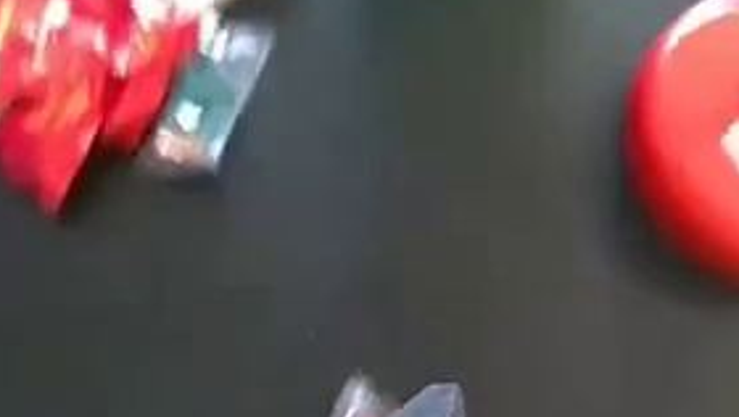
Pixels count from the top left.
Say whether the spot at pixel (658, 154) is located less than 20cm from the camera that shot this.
no
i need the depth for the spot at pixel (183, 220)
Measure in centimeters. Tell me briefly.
Close to 36.9cm.
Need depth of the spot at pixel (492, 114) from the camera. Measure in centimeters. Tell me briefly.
Estimated at 40.0cm.
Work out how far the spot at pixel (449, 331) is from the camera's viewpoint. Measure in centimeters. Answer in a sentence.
It's about 35.8cm away.
